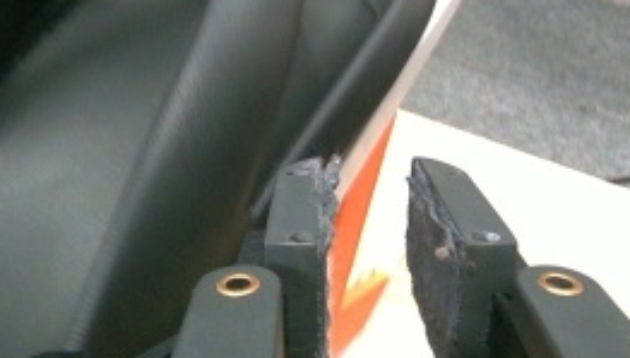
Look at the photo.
Which would the camera see as farther away: the spot at [6, 234] or the spot at [61, 30]?
A) the spot at [6, 234]
B) the spot at [61, 30]
B) the spot at [61, 30]

What is the Euclidean distance between the spot at [6, 234] and the spot at [566, 315]?
A) 5.8 inches
B) 3.3 inches
A) 5.8 inches

Guess how far the spot at [438, 248] is from the lens.
A) 3.3 inches
B) 5.6 inches
C) 9.3 inches
D) 15.5 inches
A) 3.3 inches

